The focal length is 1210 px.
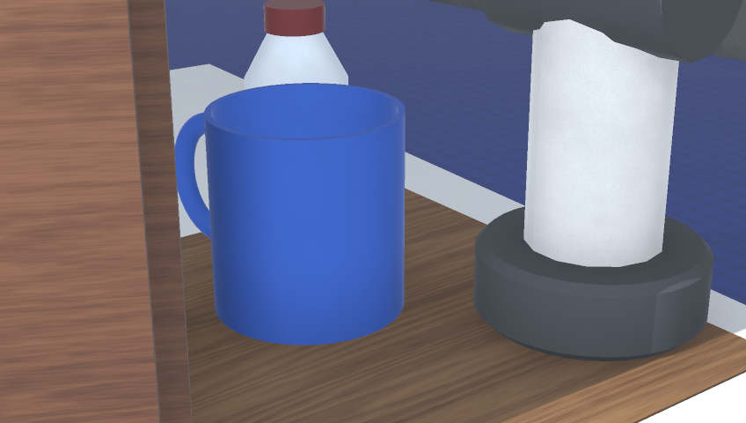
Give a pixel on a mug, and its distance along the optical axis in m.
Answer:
(301, 209), 0.497 m

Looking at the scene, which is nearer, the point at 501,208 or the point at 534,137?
the point at 534,137

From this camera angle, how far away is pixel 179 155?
576 mm

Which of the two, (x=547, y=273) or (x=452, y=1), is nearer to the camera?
(x=547, y=273)

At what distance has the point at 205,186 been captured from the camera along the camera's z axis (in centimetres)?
70.9

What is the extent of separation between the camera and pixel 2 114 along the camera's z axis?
0.326 meters

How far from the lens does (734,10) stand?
0.492 metres

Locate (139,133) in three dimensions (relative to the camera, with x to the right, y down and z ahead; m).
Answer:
(-0.067, -0.022, 0.349)

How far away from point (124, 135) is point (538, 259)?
0.768ft

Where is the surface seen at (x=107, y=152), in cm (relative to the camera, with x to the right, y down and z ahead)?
(-7.3, -1.6, 33.5)

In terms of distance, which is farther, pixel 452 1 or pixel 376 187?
pixel 452 1

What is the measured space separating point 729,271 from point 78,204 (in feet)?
6.276

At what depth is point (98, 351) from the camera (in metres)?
0.356

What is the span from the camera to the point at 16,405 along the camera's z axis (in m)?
0.358

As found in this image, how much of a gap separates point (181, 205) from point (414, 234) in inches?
5.41

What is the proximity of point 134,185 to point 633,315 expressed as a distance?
0.780ft

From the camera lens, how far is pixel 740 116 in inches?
117.29

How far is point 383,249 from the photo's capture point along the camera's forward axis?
52.2 cm
